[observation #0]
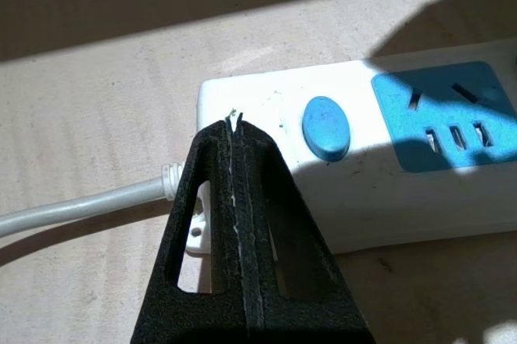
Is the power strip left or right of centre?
right
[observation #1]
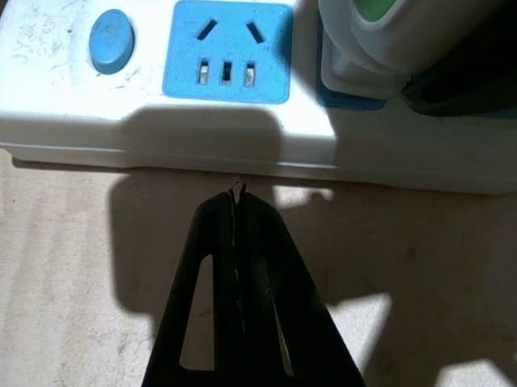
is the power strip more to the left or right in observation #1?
left
